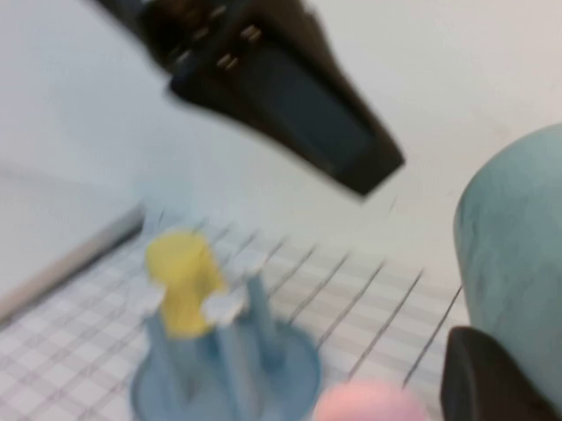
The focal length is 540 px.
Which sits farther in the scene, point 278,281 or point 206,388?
point 278,281

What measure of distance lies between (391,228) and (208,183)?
0.890 feet

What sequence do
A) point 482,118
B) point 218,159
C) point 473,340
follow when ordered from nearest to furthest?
point 473,340
point 482,118
point 218,159

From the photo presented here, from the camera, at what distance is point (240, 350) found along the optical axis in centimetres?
44.1

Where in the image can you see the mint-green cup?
(522, 264)

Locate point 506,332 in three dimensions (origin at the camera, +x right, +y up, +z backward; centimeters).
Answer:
(4.1, -2.2, -9.9)

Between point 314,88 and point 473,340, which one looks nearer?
point 473,340

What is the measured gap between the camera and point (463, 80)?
0.492m

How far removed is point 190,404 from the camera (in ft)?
1.647

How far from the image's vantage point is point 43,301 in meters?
0.677

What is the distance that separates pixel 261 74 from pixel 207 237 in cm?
59.5

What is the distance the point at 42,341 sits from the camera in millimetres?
612

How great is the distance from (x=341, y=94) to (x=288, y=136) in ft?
0.074

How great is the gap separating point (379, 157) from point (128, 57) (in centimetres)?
59.1

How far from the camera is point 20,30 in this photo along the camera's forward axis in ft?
2.504

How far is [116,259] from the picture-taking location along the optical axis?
0.740 metres

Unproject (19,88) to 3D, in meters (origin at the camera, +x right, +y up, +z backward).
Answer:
(-0.402, 0.189, -0.842)

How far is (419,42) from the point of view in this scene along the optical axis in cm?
49.3
